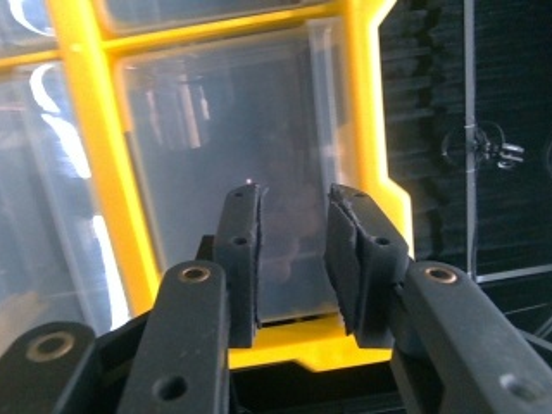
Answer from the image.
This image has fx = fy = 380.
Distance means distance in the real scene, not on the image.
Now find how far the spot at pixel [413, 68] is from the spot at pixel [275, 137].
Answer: The distance from the spot at pixel [275, 137] to the spot at pixel [413, 68] is 190.3 centimeters.
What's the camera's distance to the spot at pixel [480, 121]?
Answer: The distance between the lens and the spot at pixel [480, 121] is 185.5 centimeters.
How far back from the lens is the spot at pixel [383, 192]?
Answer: Relative to the camera, the spot at pixel [383, 192] sits at a depth of 13.7 centimeters.
